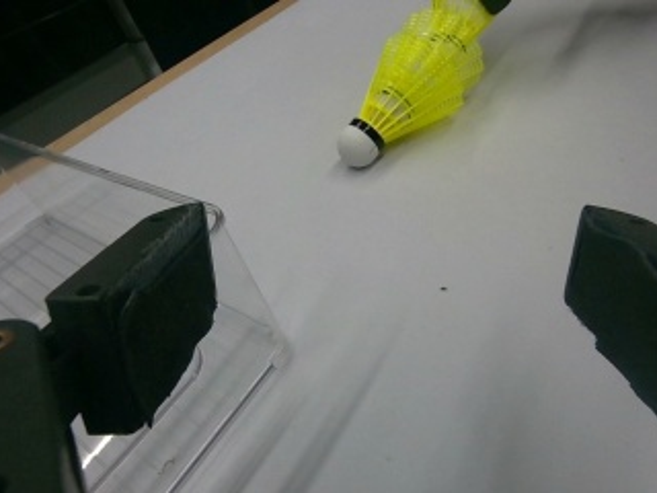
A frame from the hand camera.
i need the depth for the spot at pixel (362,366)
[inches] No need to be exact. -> 7 inches
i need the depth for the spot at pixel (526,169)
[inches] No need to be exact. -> 10 inches
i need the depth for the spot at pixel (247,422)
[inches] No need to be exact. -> 7 inches
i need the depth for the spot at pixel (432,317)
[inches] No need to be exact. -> 8 inches
